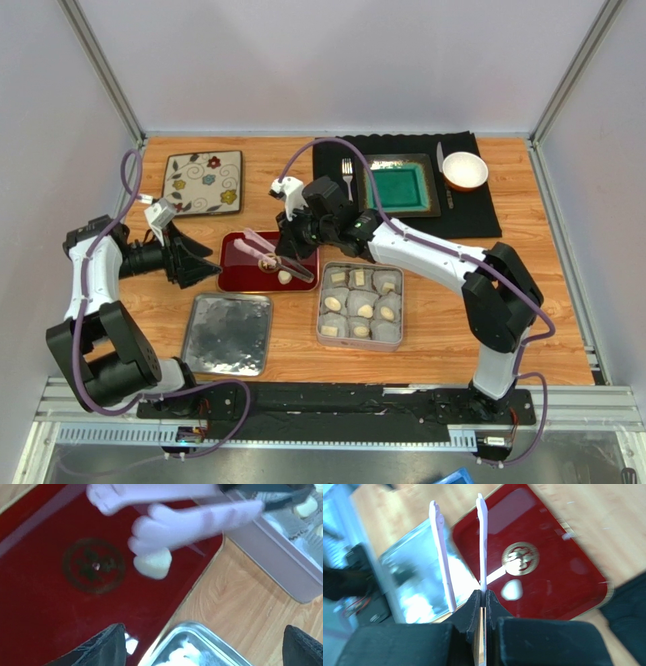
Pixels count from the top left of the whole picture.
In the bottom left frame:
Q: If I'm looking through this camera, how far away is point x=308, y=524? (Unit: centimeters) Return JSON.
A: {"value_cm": 41.2}
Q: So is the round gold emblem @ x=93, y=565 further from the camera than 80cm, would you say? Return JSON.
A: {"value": false}
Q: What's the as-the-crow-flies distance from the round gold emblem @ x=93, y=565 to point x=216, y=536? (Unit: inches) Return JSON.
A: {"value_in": 5.2}
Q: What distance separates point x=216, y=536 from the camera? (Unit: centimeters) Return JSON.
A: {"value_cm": 38.7}
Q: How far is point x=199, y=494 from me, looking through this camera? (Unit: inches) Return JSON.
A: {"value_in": 9.0}
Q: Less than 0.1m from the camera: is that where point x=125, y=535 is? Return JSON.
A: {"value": false}
